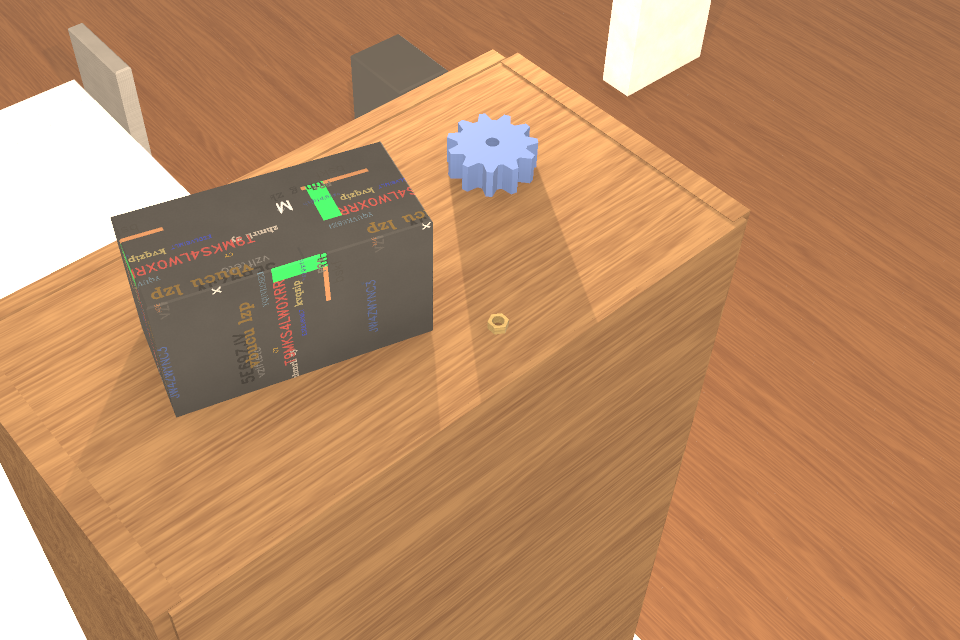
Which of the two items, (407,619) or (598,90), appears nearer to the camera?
(407,619)

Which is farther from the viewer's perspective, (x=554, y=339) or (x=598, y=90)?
(x=598, y=90)

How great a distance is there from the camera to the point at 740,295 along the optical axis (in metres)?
2.677

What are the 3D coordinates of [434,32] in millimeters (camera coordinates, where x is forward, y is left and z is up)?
(3333, 130, 823)

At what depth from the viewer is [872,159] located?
9.881 ft

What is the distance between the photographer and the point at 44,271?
4.661 feet

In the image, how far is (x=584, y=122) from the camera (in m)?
0.710

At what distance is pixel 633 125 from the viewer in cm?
307.7

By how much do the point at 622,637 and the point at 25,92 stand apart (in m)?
2.629

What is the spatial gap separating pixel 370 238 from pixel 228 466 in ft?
0.407

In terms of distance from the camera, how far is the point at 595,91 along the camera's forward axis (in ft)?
10.401

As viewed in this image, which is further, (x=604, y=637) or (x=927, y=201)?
(x=927, y=201)

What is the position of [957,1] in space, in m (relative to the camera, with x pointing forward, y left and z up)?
(3.514, -1.442, 0.962)

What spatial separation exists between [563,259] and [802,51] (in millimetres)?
2921

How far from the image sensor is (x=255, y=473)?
534 millimetres

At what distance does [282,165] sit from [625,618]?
51.7 cm

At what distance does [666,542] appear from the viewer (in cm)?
223.7
